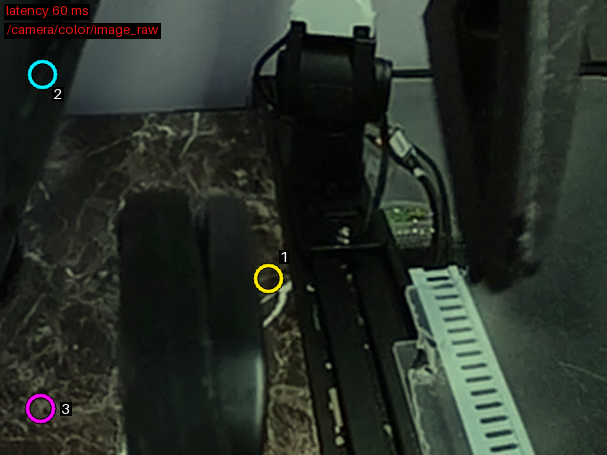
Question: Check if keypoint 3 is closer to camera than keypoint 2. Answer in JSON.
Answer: {"estimate": false}

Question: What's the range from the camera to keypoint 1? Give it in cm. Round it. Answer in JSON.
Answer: {"estimate_cm": 50}

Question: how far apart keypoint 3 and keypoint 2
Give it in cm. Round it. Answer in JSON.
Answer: {"estimate_cm": 34}

